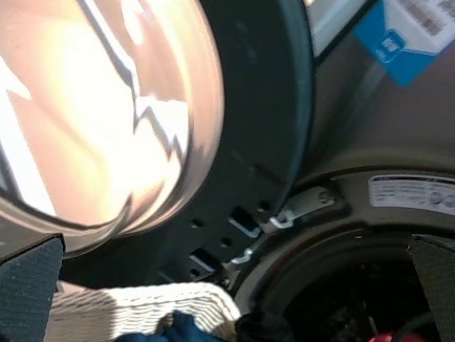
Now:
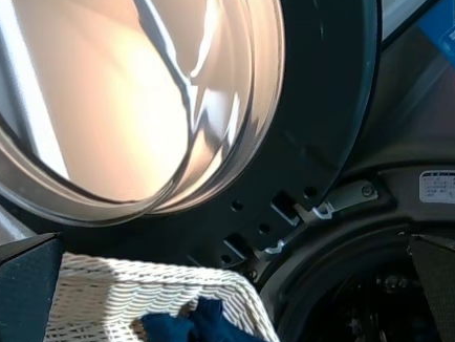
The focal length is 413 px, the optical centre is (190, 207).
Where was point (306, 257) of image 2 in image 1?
[273, 263]
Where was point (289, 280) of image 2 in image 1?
[260, 286]
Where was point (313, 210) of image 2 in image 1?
[272, 220]
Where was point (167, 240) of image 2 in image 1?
[137, 259]
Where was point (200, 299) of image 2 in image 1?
[175, 314]
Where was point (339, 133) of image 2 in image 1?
[283, 149]
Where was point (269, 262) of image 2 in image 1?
[240, 271]
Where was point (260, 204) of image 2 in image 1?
[219, 219]
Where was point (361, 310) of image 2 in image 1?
[329, 310]
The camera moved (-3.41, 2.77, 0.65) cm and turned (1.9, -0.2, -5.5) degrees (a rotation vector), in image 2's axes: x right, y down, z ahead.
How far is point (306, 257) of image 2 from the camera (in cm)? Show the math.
Same point in image 1: (273, 263)
Lens distortion: small
With the camera's turn undone = (273, 263) rotated by (-1.9, 0.2, 5.5) degrees = (269, 285)
Disparity in x = 269 − 306 = -37 px
Pixels from centre = 269 − 190 = 79 px
Depth = (focal length × move right − pixels from centre × move ahead) / disparity = (413 × (-3.41) − 79 × 0.65) / (-37) = (-1408.33 − 51.35) / (-37) = -1459.68 / (-37) = 39.5 cm
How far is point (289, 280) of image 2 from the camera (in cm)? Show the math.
Same point in image 1: (260, 286)
Lens distortion: small
With the camera's turn undone = (260, 286) rotated by (-1.9, 0.2, 5.5) degrees = (253, 307)
Disparity in x = 253 − 289 = -36 px
Pixels from centre = 253 − 190 = 63 px
Depth = (focal length × move right − pixels from centre × move ahead) / disparity = (413 × (-3.41) − 63 × 0.65) / (-36) = (-1408.33 − 40.95) / (-36) = -1449.28 / (-36) = 40.3 cm
